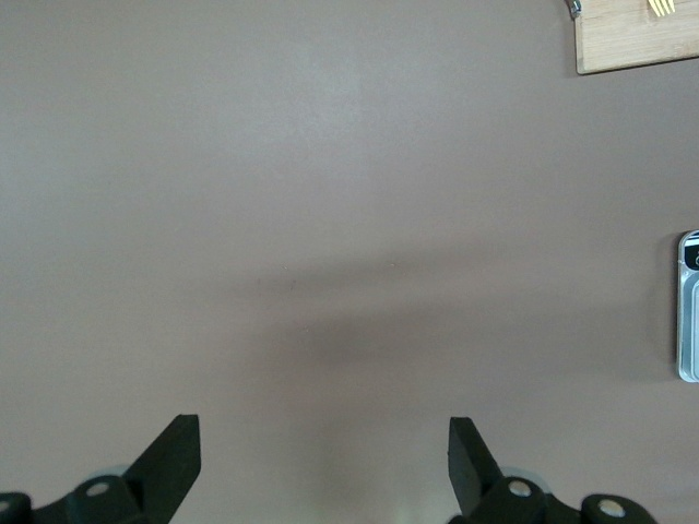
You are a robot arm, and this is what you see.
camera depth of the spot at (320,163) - 503 mm
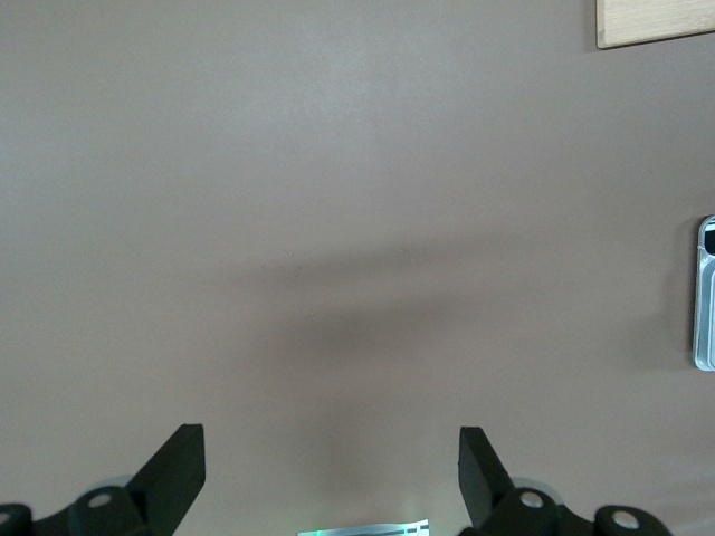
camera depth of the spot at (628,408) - 582 mm
